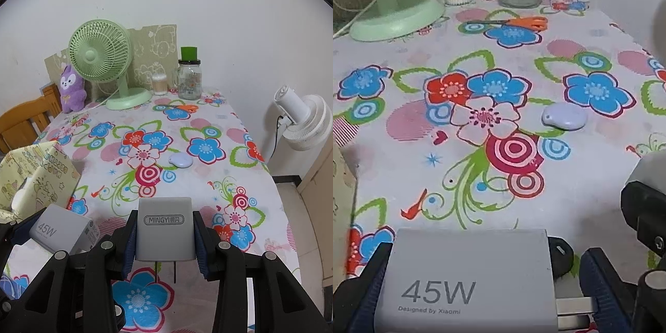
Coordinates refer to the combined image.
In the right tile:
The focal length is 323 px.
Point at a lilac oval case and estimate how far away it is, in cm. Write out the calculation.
Pixel: (564, 116)
Edges: (543, 110), (586, 122)
Span in the image = √((586 − 543)² + (122 − 110)²) = 45 px
True span ≈ 4.4 cm
Depth = focal length × true span / span in the image = 323 × 4.4 / 45 = 31.6 cm
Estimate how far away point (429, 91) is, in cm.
35.8
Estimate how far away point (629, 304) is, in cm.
7.1
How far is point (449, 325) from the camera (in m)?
0.085
